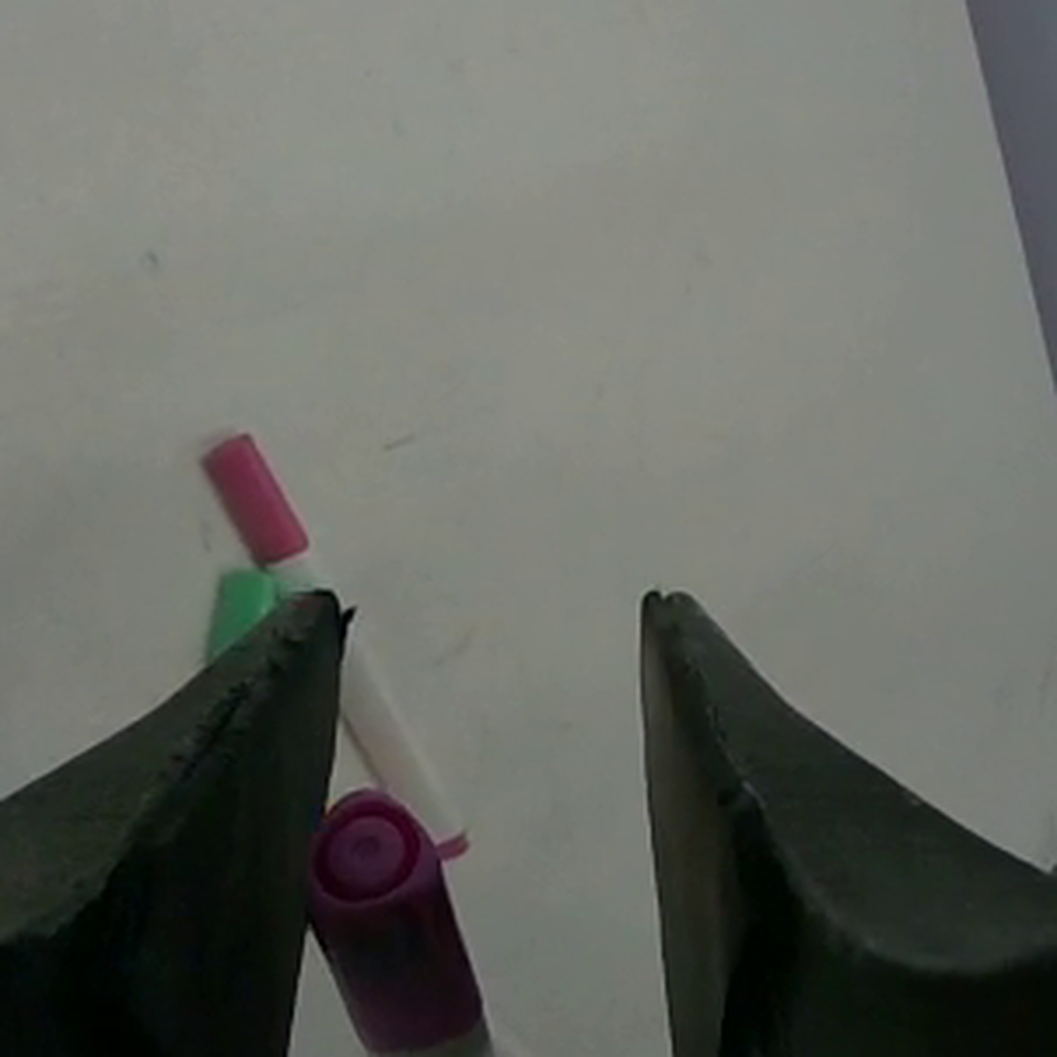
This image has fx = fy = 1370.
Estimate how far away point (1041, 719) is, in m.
0.607
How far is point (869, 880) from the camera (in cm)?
7.7
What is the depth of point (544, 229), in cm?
41.7
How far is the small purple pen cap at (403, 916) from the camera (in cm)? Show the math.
True size ≈ 1.3 cm
Opposite edges: (320, 941), (451, 903)
Size in the image = sqrt((451 - 320)^2 + (941 - 903)^2) = 136 px
Depth = focal length * true size / size in the image = 1370 * 1.3 / 136 = 13.1 cm
